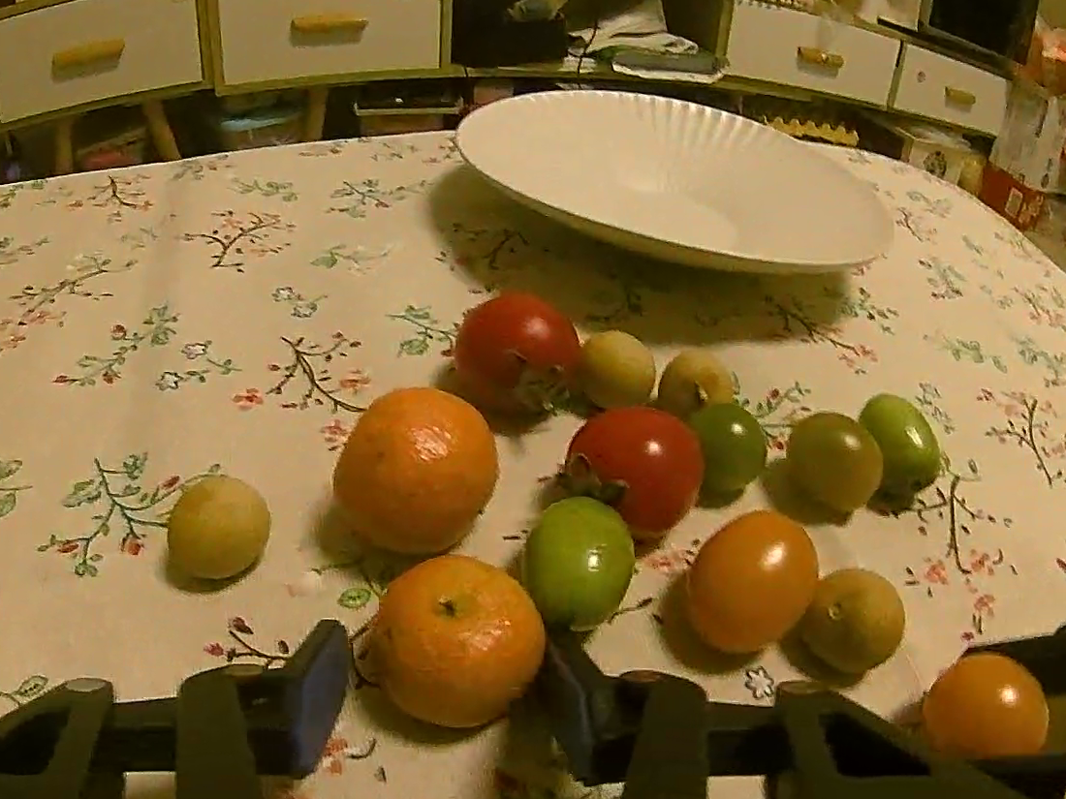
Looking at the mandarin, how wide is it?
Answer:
The mandarin: about 3.6 centimetres.
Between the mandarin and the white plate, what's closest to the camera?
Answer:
The mandarin is nearer the lens.
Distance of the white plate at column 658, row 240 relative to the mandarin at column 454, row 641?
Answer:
Roughly 16.4 centimetres.
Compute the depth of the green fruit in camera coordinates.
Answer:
The green fruit sits about 16.0 centimetres away.
